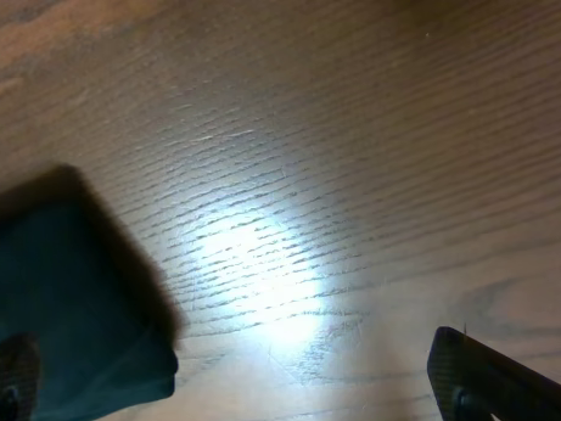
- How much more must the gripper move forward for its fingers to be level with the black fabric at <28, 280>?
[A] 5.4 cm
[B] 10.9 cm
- B
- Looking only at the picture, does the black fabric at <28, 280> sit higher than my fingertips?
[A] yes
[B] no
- A
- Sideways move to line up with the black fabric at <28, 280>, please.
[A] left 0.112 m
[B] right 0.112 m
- A
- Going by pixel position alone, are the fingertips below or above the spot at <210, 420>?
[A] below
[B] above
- B
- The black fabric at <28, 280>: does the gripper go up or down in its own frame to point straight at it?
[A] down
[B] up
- A
